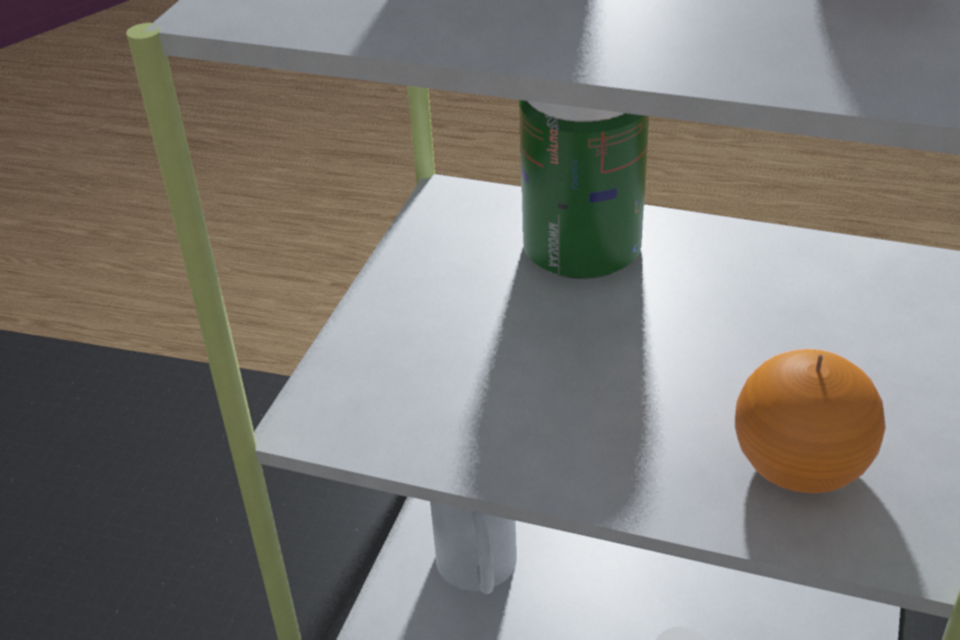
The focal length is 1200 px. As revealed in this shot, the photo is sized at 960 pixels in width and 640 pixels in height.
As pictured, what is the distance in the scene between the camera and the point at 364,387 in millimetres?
746

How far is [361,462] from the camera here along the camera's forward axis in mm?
697

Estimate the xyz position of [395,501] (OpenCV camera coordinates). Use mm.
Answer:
(-74, 158, 1043)

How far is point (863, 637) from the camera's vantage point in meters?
0.903

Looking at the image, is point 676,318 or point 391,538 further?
point 391,538

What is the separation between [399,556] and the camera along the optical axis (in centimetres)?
98.2

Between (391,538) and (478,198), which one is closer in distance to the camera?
(478,198)

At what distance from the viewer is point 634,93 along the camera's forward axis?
18.92 inches

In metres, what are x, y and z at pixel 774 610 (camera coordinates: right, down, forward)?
(0.227, 0.224, 0.926)

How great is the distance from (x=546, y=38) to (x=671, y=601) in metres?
0.554

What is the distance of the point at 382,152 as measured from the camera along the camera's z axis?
111.52 inches

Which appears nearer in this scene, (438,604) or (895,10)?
(895,10)

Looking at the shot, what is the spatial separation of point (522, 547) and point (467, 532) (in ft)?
0.302

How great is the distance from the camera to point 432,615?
936 millimetres

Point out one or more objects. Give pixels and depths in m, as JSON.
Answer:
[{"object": "jar", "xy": [582, 188], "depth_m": 0.767}]

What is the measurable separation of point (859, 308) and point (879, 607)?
274 millimetres

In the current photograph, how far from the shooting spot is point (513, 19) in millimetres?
533

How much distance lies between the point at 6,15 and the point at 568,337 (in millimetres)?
3003
